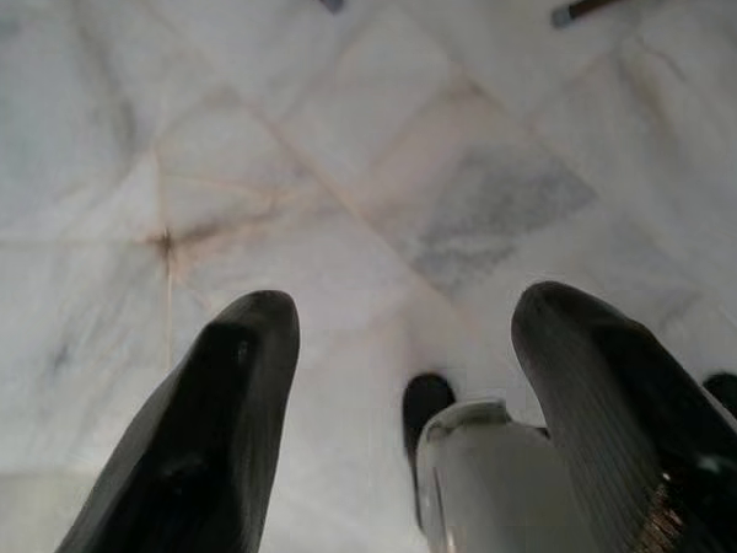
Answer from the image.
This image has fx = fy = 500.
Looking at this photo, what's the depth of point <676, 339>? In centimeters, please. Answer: 63.5
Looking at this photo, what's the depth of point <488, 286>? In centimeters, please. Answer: 66.2
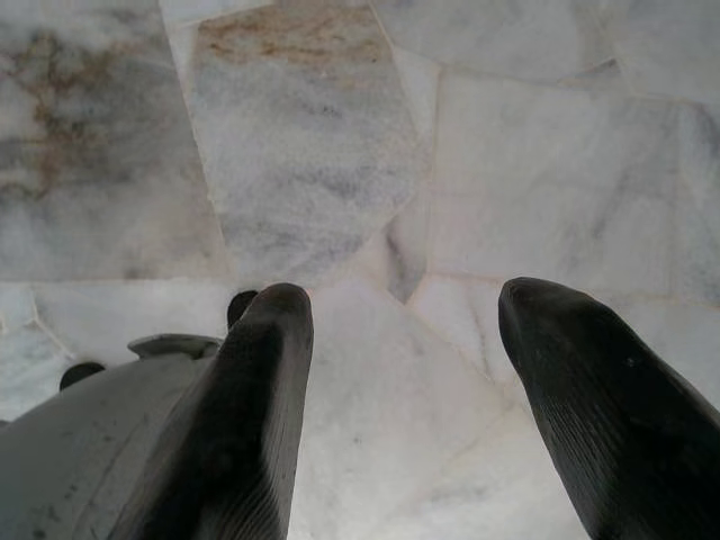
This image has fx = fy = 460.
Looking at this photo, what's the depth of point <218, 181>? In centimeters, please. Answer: 65.7
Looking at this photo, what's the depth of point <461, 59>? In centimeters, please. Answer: 70.0
